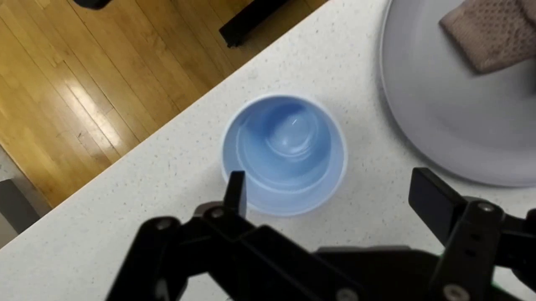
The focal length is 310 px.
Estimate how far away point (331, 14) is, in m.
0.301
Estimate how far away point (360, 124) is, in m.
0.321
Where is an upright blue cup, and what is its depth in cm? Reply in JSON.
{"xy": [284, 155], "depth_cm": 33.7}
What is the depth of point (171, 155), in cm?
35.9
